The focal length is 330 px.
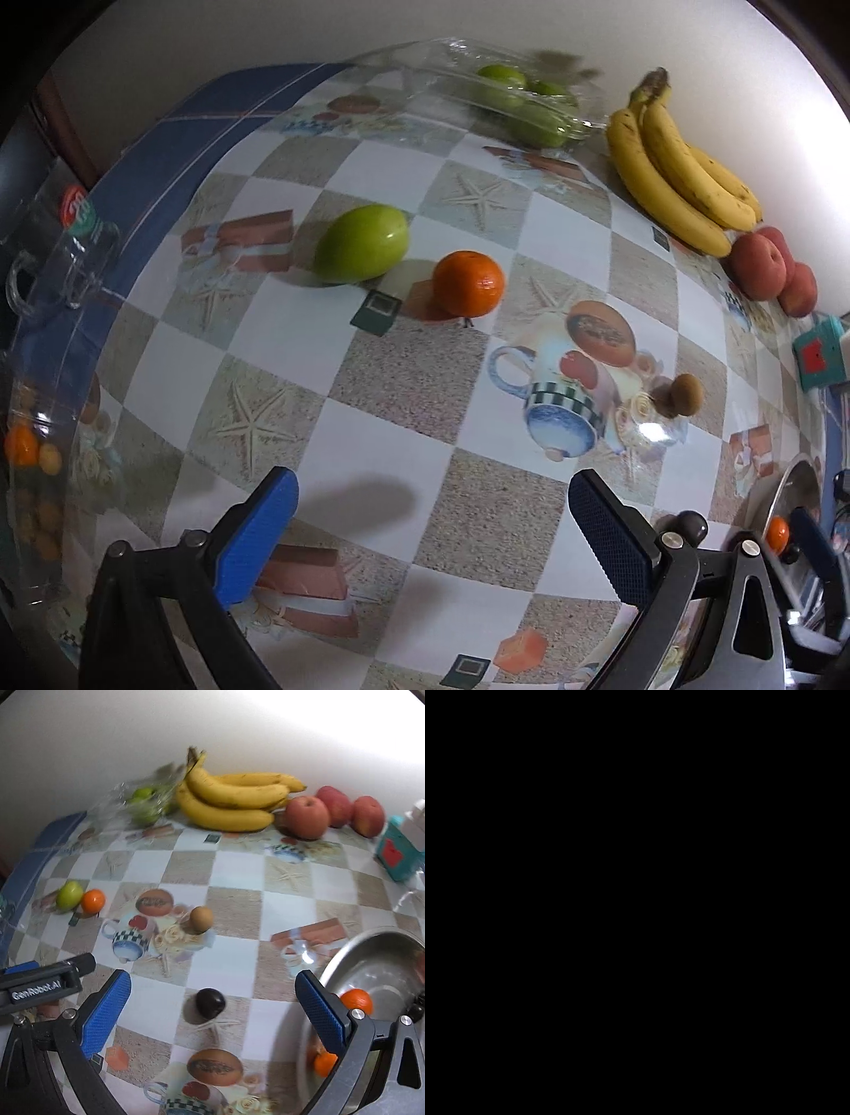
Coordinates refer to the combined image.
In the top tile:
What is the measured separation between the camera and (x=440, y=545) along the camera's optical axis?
0.460 feet

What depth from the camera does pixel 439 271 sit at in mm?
152

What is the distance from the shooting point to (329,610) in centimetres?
12.4

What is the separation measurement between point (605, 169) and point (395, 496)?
32.6cm

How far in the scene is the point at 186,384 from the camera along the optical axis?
5.81 inches

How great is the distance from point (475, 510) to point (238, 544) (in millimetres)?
111

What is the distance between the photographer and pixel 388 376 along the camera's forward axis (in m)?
0.160

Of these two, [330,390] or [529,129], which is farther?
[529,129]

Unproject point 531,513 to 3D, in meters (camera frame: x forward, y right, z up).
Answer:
(0.148, 0.051, -0.071)

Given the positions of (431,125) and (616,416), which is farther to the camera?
(431,125)

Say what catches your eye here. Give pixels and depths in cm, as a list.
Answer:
- green fruit (361, 244): 14.5 cm

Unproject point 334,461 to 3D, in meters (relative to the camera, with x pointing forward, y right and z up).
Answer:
(0.147, -0.046, -0.042)

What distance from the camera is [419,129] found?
0.217 meters

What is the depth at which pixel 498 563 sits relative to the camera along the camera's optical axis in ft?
0.458

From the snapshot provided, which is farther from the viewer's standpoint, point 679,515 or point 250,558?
point 679,515

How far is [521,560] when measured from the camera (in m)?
0.141

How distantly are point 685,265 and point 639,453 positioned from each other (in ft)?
0.579

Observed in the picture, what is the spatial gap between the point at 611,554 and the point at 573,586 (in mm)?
91
